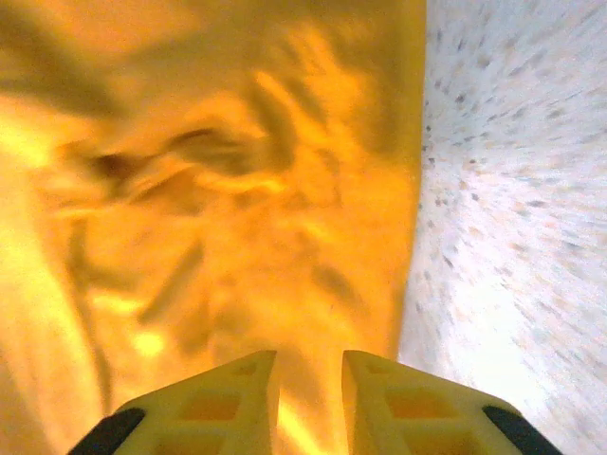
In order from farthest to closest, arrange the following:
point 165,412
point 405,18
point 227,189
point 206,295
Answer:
1. point 206,295
2. point 227,189
3. point 405,18
4. point 165,412

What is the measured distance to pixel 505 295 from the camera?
14.1 centimetres

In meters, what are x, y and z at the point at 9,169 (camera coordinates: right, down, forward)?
(-0.135, -0.028, 0.168)

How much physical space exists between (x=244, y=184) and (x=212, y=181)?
0.040 ft

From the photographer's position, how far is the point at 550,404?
0.488ft

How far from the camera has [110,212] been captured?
163 mm

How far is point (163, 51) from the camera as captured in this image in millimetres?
134

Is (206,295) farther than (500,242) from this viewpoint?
Yes

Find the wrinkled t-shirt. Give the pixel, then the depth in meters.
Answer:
(210,190), 0.145 meters

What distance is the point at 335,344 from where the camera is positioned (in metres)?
0.157

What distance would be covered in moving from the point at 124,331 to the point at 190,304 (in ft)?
0.142

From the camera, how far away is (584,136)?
12.1 centimetres

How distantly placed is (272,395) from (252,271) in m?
0.077

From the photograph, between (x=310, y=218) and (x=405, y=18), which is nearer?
(x=405, y=18)

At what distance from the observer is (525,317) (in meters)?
0.141

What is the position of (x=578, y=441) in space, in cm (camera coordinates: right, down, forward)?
(11.1, 8.6, 15.0)

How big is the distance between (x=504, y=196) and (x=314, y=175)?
0.068 m

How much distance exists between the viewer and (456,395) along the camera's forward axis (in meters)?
0.067
